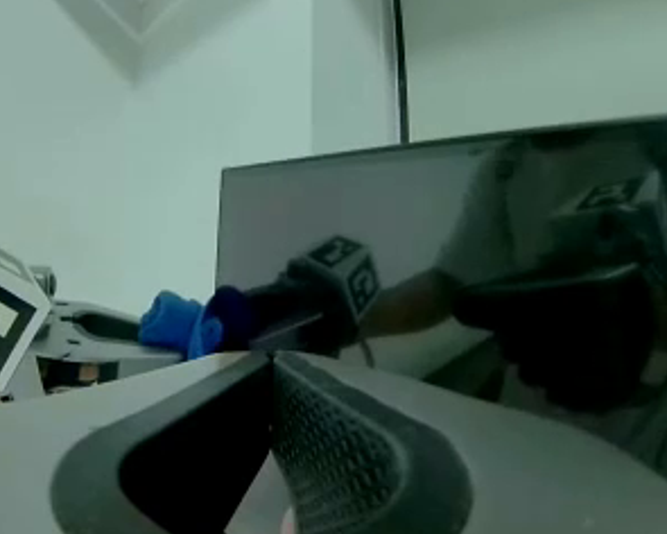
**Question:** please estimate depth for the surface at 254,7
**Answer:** Approximately 0.506 m

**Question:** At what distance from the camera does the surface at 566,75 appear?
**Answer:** Approximately 0.390 m

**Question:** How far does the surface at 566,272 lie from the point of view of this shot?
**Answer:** Approximately 0.123 m

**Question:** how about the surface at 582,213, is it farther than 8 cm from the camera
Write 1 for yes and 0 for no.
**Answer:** 1

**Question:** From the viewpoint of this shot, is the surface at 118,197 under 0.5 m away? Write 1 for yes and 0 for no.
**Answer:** 0

